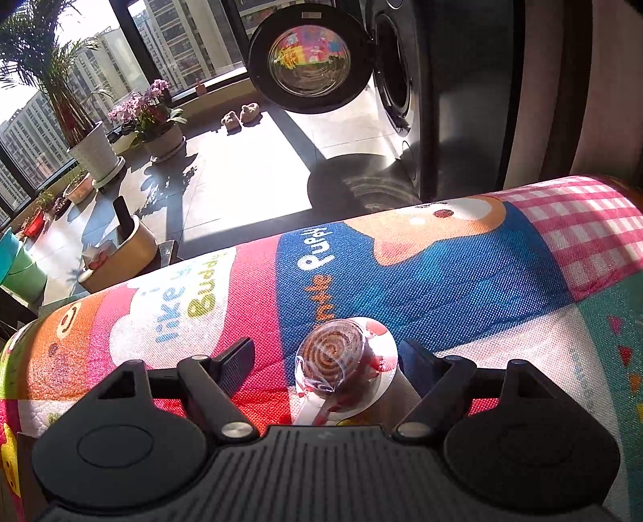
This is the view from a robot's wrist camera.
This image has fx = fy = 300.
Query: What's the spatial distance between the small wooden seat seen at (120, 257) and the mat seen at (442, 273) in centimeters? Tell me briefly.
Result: It's about 73 cm.
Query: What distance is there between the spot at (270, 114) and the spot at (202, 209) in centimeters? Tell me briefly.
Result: roughly 78 cm
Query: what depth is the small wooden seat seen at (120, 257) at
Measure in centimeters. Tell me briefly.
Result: It's 62 cm away.
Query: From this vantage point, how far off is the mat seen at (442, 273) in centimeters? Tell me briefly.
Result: Roughly 18 cm.
